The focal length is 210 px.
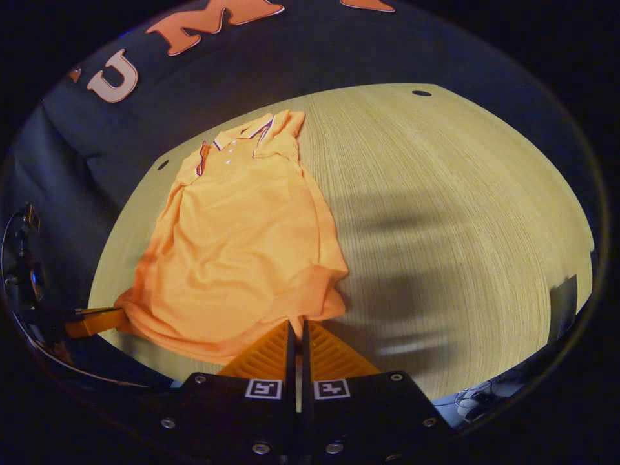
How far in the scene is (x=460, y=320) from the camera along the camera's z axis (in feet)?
0.40

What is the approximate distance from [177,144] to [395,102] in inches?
29.49

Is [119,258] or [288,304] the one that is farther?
[119,258]

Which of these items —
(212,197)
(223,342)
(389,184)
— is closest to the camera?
(223,342)

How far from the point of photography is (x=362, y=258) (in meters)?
0.18

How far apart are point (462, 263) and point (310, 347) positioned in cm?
15.0

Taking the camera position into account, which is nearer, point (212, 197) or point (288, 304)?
point (288, 304)

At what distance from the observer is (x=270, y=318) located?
15.4 cm

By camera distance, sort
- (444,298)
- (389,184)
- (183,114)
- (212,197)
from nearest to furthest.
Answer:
(444,298)
(389,184)
(212,197)
(183,114)

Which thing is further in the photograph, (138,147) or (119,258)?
(138,147)

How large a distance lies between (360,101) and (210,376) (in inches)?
21.46

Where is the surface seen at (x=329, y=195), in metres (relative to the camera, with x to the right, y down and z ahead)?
(0.023, -0.048, 0.233)

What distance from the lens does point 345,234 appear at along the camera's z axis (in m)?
0.20

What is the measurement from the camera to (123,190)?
2.114ft

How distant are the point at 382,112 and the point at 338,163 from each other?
0.20m

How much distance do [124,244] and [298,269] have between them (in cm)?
44.1

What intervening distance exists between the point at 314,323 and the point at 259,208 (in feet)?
0.55

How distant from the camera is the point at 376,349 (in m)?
0.13

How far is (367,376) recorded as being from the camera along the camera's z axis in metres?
0.07

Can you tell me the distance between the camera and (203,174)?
35.3cm

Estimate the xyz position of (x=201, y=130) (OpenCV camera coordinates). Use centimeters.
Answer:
(-37.9, -42.5, 58.7)

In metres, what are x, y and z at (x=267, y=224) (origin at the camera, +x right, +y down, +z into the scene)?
(-0.047, -0.010, 0.226)

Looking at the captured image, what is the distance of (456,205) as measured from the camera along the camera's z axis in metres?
0.18
